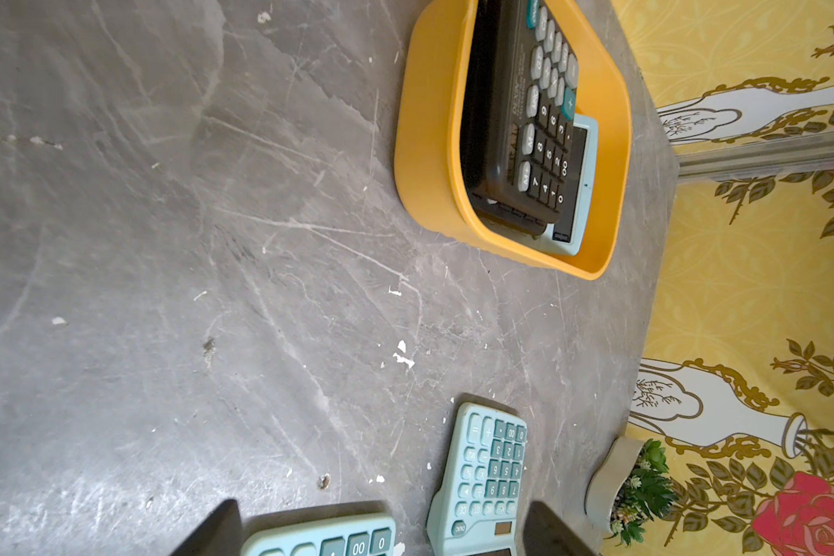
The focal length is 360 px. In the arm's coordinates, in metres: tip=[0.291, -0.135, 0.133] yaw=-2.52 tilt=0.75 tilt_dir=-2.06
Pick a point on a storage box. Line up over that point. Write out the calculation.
Storage box: at (429, 147)
Going straight down, the gripper lands at: (223, 387)
Offset right in the picture ~ 0.105 m
Offset up in the picture ~ 0.119 m
Picture right, in the arm's axes = (cos(yaw), sin(yaw)) = (cos(-2.52), sin(-2.52)) = (-0.813, -0.582)
Picture up, in the arm's axes = (-sin(yaw), cos(yaw)) = (0.582, -0.813)
Move = offset right * picture right + offset up * picture up = 0.105 * (-0.813, -0.582) + 0.119 * (0.582, -0.813) = (-0.016, -0.158) m
New position = tip + move = (0.291, -0.135) + (-0.016, -0.158) = (0.275, -0.293) m
Length of the move = sqrt((-0.016)**2 + (-0.158)**2) = 0.159 m
Lined up before the move (within 0.02 m)? 0.159 >= 0.02, so no
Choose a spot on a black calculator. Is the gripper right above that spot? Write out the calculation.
Black calculator: at (524, 123)
Going straight down, the gripper lands at: (223, 387)
Offset right in the picture ~ 0.168 m
Offset up in the picture ~ 0.138 m
Picture right, in the arm's axes = (cos(yaw), sin(yaw)) = (cos(-2.52), sin(-2.52)) = (-0.813, -0.582)
Picture up, in the arm's axes = (-sin(yaw), cos(yaw)) = (0.582, -0.813)
Move = offset right * picture right + offset up * picture up = 0.168 * (-0.813, -0.582) + 0.138 * (0.582, -0.813) = (-0.056, -0.210) m
New position = tip + move = (0.291, -0.135) + (-0.056, -0.210) = (0.235, -0.345) m
Length of the move = sqrt((-0.056)**2 + (-0.210)**2) = 0.217 m
Lined up (within 0.02 m)? 0.217 >= 0.02, so no
